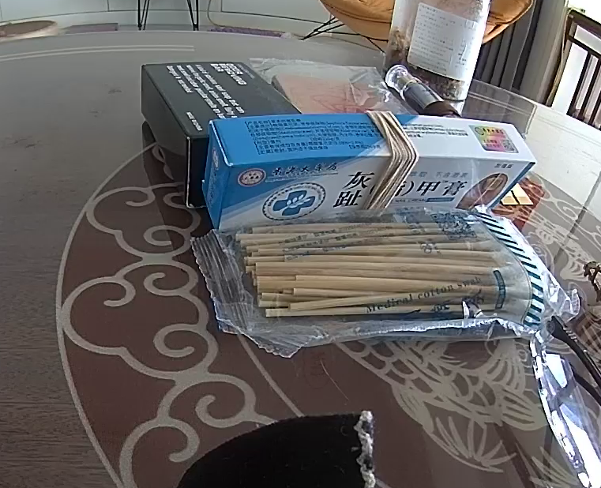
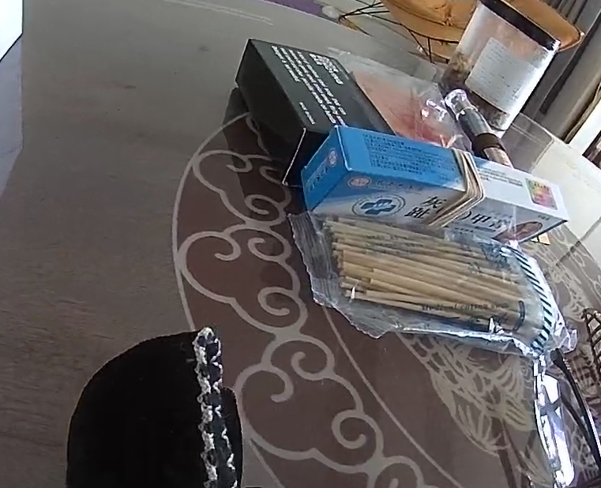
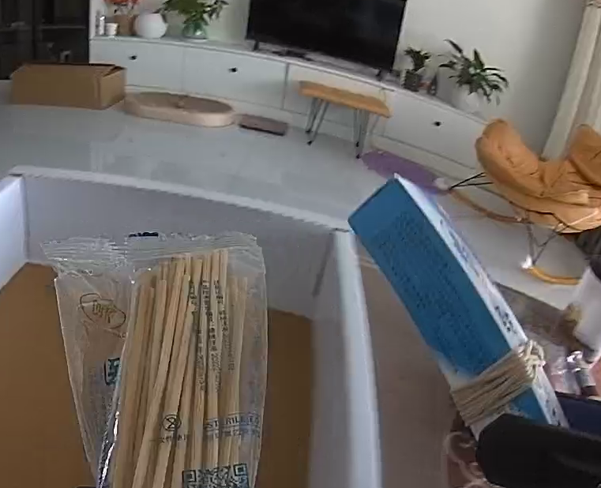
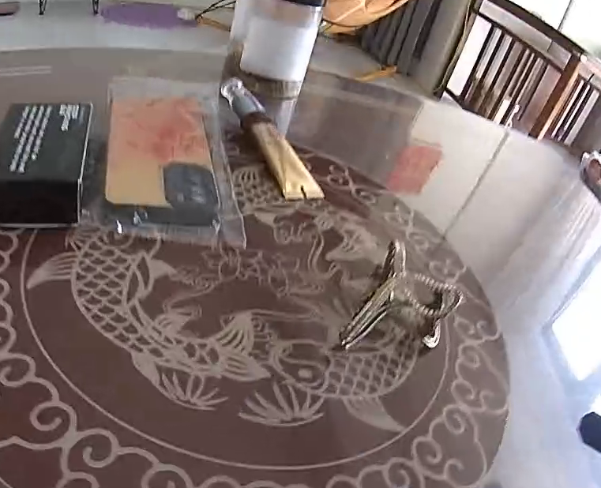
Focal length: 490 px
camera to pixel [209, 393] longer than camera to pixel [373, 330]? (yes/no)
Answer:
no
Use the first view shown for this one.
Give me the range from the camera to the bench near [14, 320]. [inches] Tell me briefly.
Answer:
5.3 in from the camera.
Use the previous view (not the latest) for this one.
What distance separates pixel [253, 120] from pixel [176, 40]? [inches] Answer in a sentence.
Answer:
My estimate is 26.8 in.
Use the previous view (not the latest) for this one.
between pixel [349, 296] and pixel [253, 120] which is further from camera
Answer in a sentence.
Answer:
Pixel [253, 120] is deeper.
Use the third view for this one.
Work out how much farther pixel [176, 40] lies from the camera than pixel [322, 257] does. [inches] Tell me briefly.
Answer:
About 90.2 in further away.
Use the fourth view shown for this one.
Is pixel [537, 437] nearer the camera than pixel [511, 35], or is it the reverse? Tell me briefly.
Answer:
Pixel [537, 437], by the look of it.
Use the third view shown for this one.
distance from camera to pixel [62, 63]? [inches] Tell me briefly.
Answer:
About 99.5 in from the camera.
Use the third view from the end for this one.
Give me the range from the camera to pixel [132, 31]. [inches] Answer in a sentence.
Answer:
The depth is 12.1 in.
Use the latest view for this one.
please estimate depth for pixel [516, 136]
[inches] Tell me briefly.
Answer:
About 28.9 in.
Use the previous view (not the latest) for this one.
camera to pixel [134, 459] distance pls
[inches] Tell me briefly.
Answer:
Somewhere near 3.9 in.
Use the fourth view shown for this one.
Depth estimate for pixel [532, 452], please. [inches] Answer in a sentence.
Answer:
The depth is 10.2 in.
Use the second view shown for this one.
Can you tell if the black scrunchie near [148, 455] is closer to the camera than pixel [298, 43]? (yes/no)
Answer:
yes
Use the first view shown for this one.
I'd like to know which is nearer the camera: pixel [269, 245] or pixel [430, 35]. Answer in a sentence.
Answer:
That would be pixel [269, 245].
